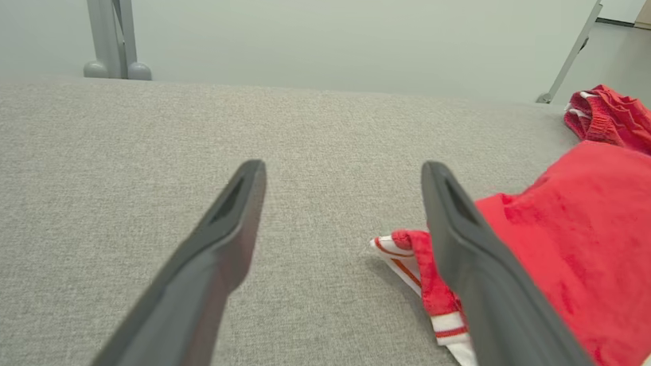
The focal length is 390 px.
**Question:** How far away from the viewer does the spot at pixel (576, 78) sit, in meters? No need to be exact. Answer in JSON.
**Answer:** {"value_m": 1.99}

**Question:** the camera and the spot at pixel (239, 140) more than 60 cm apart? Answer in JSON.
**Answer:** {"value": false}

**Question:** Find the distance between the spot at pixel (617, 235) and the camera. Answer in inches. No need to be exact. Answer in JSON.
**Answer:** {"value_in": 9}

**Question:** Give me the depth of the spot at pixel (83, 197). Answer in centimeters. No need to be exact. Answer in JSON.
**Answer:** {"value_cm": 25}

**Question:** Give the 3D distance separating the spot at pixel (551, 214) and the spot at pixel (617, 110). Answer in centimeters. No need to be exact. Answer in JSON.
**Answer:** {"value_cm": 24}

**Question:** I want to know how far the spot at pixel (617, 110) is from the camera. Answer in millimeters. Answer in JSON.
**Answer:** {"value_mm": 407}

